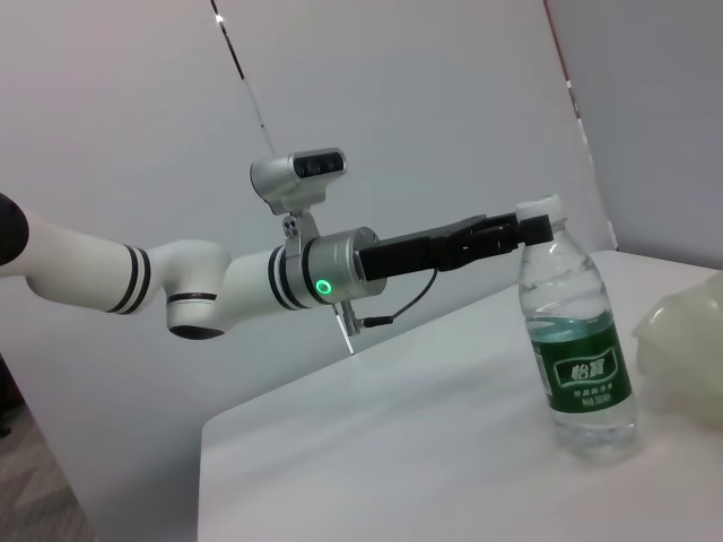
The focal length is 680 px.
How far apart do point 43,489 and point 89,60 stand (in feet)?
8.651

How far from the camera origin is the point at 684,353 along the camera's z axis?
0.542 metres

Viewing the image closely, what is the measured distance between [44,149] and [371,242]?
45.8 cm

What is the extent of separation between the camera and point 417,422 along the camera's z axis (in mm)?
662

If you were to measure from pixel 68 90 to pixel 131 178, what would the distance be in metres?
0.119

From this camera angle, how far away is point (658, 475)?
1.514 feet

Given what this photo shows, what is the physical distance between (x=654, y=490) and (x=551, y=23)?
64.8cm

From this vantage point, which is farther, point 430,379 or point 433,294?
point 433,294

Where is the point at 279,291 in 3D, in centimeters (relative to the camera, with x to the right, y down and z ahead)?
(-7.8, 1.7, 59.2)

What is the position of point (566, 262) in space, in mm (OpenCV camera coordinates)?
(138, -7, 481)

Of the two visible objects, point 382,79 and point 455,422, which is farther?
point 382,79

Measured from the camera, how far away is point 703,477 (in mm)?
444

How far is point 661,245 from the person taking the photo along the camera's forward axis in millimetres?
869

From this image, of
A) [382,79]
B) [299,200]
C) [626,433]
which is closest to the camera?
[626,433]

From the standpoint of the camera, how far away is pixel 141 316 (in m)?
0.866

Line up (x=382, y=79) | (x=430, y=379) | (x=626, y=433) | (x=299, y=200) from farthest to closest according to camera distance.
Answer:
(x=382, y=79)
(x=430, y=379)
(x=299, y=200)
(x=626, y=433)

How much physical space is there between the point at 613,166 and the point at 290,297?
52.0 centimetres

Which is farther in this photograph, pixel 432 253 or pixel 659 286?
pixel 659 286

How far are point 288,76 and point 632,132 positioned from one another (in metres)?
0.421

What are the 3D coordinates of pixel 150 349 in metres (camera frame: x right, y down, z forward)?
(-0.278, 0.098, 0.877)

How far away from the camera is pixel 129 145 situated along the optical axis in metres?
0.822

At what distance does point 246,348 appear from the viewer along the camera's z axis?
35.57 inches

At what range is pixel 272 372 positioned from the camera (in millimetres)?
917
